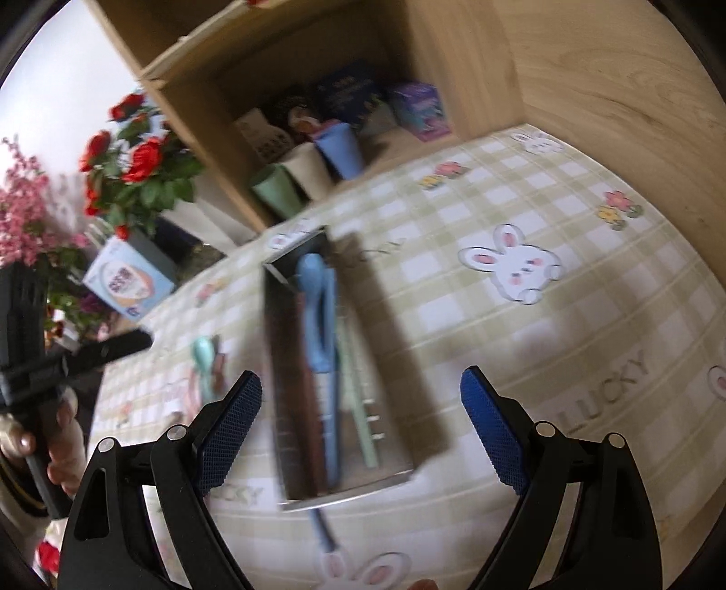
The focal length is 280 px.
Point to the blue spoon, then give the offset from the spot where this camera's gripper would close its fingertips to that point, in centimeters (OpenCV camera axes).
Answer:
(311, 277), offset (-5.6, -6.4, 19.0)

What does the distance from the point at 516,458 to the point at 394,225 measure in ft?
1.014

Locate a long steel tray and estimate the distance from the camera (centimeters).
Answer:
(390, 477), 14.2 centimeters

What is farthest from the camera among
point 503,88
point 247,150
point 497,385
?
point 247,150

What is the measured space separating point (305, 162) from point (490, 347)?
436 millimetres

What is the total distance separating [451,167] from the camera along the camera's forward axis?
36.8 cm

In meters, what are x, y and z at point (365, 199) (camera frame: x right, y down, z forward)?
(0.010, -0.153, 0.406)

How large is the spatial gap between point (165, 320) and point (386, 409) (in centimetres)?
52.3

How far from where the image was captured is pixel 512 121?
0.376 metres

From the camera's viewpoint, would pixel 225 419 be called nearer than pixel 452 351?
Yes

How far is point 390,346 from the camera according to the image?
0.791 ft

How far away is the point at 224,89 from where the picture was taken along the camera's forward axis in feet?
1.627

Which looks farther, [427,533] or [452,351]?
[452,351]

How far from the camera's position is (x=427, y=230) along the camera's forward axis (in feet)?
1.009

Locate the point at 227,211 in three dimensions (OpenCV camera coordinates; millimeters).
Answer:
(-248, -170, 471)

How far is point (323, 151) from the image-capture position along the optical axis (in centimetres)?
47.4

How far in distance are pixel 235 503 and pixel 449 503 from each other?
200 mm

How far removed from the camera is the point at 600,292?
0.175 metres

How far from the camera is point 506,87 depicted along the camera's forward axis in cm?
32.6
